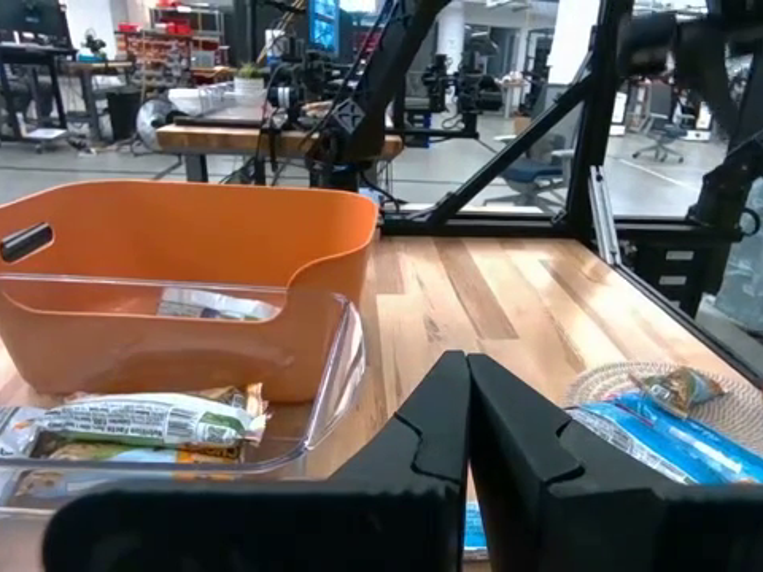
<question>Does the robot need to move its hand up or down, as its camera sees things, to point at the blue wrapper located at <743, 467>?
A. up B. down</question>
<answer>B. down</answer>
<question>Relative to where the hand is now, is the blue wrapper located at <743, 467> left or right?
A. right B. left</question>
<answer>A. right</answer>
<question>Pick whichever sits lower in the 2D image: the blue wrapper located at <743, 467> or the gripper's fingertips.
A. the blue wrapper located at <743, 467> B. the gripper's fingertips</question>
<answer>A. the blue wrapper located at <743, 467></answer>
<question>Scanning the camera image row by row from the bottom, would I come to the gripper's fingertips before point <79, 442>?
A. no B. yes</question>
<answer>A. no</answer>
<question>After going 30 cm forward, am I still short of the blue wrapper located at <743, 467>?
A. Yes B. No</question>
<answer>B. No</answer>
